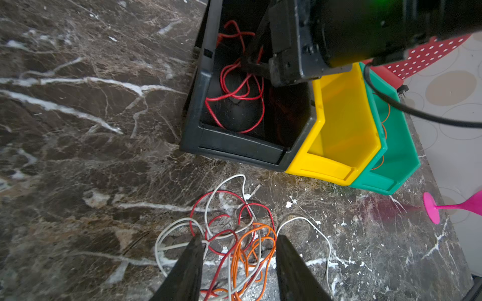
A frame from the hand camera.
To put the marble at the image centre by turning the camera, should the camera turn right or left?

Left

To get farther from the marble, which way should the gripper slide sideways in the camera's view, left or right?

Right

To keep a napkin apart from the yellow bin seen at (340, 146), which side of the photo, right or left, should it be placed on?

Left

